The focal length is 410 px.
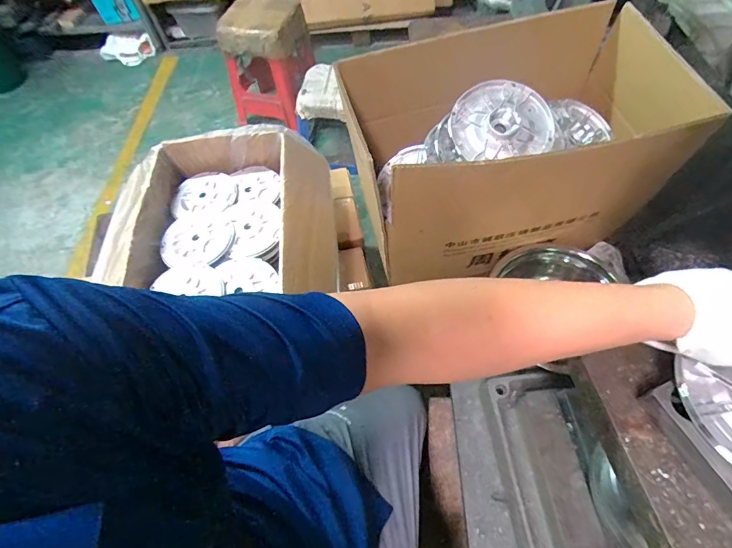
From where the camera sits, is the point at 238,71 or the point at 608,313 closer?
the point at 608,313

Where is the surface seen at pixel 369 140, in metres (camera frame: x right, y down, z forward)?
(0.007, -0.259, 0.793)

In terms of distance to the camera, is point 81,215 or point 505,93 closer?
point 505,93

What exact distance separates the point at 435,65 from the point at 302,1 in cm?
160.4

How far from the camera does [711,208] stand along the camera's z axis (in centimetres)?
66.4

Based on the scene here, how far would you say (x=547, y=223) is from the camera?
2.160 feet

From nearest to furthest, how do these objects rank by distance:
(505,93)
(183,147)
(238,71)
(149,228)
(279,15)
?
(505,93) → (149,228) → (183,147) → (279,15) → (238,71)

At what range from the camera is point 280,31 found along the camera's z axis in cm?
165.3

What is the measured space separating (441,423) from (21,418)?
848mm

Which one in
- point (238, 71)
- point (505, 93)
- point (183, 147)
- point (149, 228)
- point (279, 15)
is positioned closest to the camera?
point (505, 93)

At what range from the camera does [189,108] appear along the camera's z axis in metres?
2.15

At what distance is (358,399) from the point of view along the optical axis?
2.164 feet

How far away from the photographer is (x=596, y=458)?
0.53 m

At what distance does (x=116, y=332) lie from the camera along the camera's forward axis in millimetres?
210

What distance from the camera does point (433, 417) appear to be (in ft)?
3.01

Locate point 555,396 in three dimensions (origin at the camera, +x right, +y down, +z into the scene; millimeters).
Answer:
(272, 177, 588)

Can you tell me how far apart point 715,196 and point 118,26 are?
108.49 inches

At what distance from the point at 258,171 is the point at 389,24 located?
66.78 inches

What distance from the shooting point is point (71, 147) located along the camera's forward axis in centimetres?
206.1

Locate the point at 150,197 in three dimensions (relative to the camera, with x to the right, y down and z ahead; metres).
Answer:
(-0.397, -0.141, 0.753)

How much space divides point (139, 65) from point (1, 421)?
265.8 cm

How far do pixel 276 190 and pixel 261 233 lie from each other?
12.3cm

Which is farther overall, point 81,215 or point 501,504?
point 81,215
